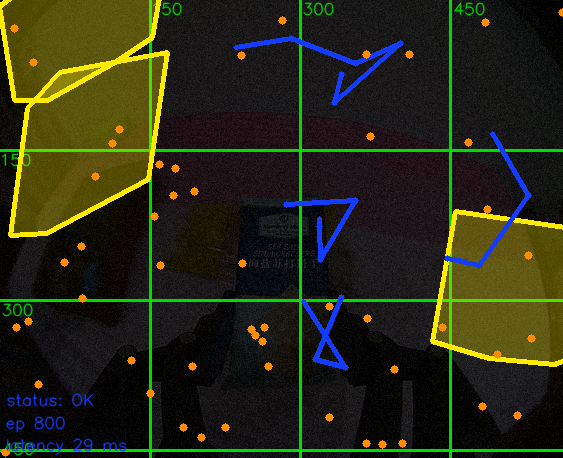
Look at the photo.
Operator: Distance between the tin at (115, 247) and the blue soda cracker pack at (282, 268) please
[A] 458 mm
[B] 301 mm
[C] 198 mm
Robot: C
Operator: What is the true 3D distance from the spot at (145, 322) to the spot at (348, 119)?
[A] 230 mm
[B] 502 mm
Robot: B
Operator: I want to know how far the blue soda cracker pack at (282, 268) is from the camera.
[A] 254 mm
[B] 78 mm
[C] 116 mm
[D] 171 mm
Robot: C
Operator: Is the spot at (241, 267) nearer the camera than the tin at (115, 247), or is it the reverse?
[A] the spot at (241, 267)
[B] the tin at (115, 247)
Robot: A
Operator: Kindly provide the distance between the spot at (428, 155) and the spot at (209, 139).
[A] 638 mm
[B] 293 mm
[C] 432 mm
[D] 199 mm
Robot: C
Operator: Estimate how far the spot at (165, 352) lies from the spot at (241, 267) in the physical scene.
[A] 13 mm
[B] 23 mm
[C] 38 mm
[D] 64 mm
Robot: D
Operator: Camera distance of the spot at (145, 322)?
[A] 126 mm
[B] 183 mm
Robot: B
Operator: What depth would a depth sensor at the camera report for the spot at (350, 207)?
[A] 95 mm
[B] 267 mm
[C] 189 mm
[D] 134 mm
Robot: B
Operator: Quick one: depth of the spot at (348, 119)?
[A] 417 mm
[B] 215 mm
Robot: A
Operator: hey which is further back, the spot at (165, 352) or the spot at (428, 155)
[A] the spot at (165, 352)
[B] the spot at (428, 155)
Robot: B
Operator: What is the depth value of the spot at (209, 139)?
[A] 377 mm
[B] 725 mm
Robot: A
